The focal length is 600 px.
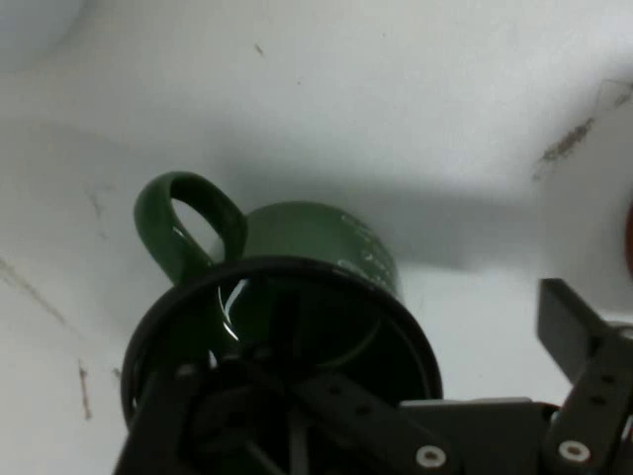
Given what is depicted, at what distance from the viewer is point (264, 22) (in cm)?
20.6

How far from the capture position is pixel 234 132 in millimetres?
219

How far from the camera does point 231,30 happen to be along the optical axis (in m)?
0.207

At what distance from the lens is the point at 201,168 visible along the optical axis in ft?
0.736

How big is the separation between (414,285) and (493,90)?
0.079 metres

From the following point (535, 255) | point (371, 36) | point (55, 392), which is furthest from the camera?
point (55, 392)

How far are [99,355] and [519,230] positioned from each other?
17.9 centimetres

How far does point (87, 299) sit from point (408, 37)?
0.161 metres

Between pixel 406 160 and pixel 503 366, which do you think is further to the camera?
pixel 503 366

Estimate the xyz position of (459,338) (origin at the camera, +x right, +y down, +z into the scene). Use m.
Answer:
(0.059, 0.042, 0.247)

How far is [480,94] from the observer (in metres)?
0.212

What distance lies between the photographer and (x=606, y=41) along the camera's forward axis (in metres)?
0.204

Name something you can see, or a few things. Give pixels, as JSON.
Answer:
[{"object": "green mug", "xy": [316, 237]}]

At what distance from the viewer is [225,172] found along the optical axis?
0.737ft

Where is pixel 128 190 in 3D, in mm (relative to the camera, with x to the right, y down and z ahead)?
(-72, -18, 228)

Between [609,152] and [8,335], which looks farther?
[8,335]

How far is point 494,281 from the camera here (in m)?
0.237

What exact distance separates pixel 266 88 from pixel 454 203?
0.268 feet
